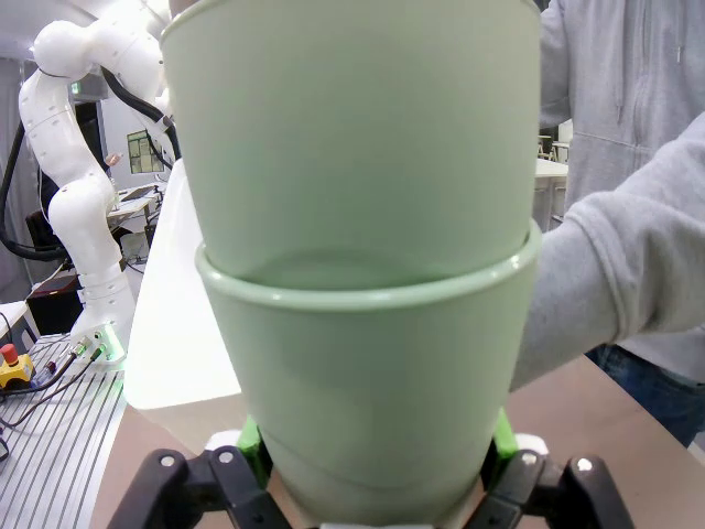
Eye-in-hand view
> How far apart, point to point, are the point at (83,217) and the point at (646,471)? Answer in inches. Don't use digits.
thirty-seven inches
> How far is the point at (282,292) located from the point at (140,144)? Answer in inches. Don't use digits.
one hundred thirty-eight inches
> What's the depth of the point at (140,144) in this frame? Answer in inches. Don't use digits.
one hundred thirteen inches
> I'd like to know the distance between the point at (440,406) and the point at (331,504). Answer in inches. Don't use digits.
two inches
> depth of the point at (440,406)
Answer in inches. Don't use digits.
three inches
